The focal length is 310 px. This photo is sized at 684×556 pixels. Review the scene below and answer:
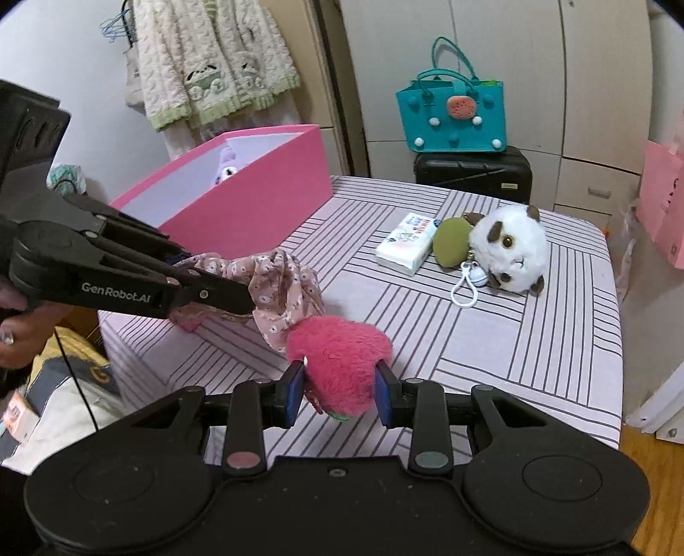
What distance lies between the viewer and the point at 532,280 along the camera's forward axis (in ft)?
0.754

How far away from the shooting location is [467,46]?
0.673 meters

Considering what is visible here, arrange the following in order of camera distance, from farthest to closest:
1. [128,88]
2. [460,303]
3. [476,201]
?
[128,88]
[476,201]
[460,303]

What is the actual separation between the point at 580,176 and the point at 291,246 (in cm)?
104.8

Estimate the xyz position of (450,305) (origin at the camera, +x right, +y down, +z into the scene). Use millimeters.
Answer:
(98, 7, 263)

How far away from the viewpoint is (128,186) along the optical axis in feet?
3.939

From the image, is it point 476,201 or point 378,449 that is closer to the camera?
point 378,449

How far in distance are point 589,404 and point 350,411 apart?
0.183 meters

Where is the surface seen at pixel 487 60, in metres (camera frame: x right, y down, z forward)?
(0.457, -0.715, 0.681)

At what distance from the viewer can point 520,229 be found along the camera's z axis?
215mm

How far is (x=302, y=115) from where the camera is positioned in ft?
3.837

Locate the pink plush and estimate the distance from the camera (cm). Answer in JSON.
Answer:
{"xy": [342, 354], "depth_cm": 13.7}

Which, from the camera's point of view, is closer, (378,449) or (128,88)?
(378,449)

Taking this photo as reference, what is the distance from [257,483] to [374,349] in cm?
9.5

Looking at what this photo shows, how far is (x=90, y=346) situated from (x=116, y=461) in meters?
1.117

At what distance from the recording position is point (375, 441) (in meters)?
0.191

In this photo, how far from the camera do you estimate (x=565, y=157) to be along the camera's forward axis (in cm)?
77.9

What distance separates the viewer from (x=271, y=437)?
0.204 metres
